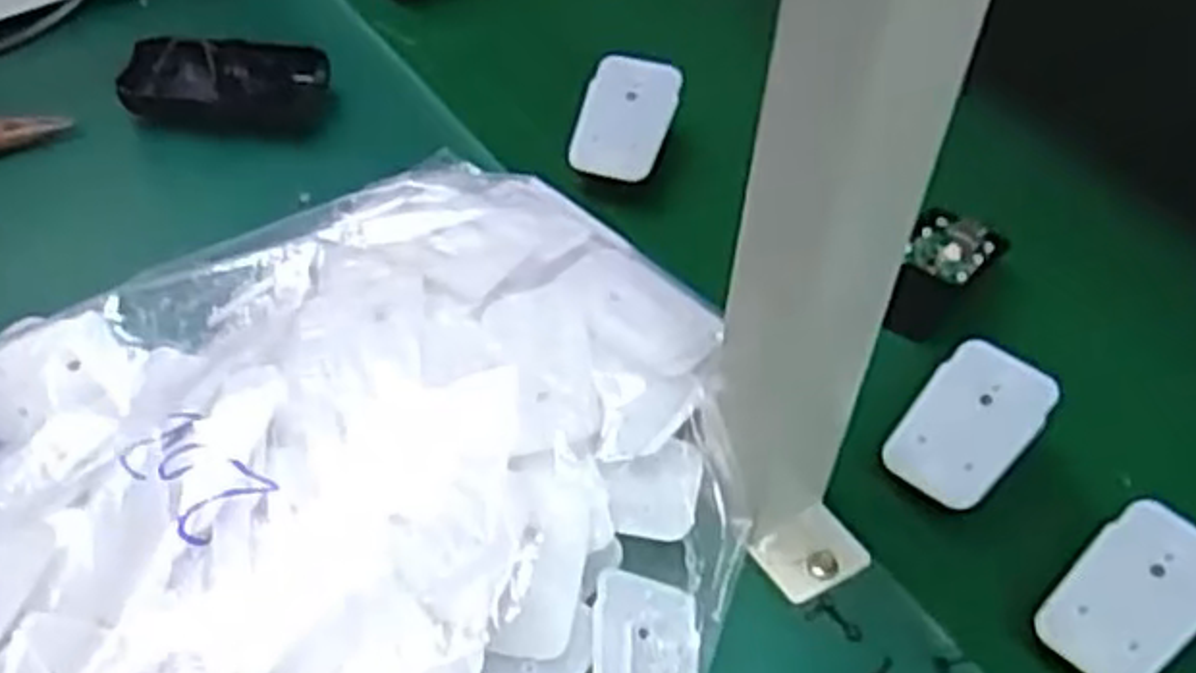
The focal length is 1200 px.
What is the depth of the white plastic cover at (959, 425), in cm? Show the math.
Edge pixels: (1019, 358), (921, 495)
Actual span ≈ 6.8 cm
Span in pixels = √((1019 − 921)² + (495 − 358)²) = 168 px
Distance = focal length × actual span ÷ span in pixels = 1200 × 6.8 ÷ 168 = 48.6 cm
